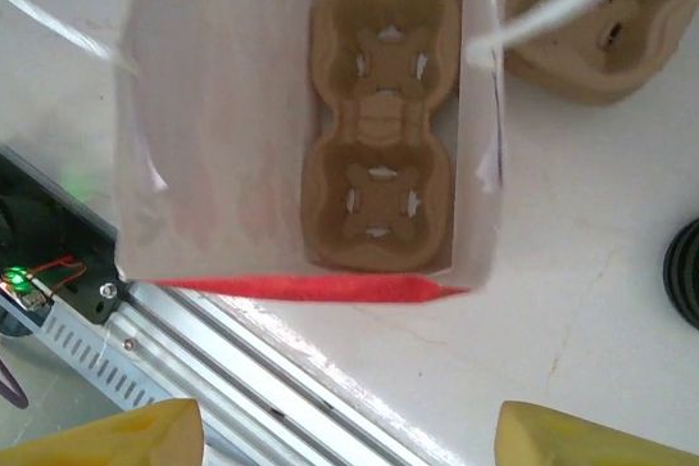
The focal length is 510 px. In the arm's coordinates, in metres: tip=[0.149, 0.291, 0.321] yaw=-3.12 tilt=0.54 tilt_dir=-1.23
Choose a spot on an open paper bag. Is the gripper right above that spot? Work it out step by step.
Open paper bag: at (193, 105)
Where the gripper would land: (419, 304)
Offset right in the picture ≈ -0.083 m
Offset up in the picture ≈ 0.095 m
Picture right, in the arm's axes = (cos(yaw), sin(yaw)) = (cos(-3.12), sin(-3.12)) = (-1.000, -0.022)
Picture up, in the arm's axes = (-sin(yaw), cos(yaw)) = (0.022, -1.000)
Move = offset right · picture right + offset up · picture up = -0.083 · (-1.000, -0.022) + 0.095 · (0.022, -1.000) = (0.085, -0.093) m
Goal = tip + move = (0.149, 0.291) + (0.085, -0.093) = (0.234, 0.198) m
Distance to move = √(0.085² + (-0.093)²) = 0.126 m
Lined up (within 0.02 m)? 0.126 ≥ 0.02, so no
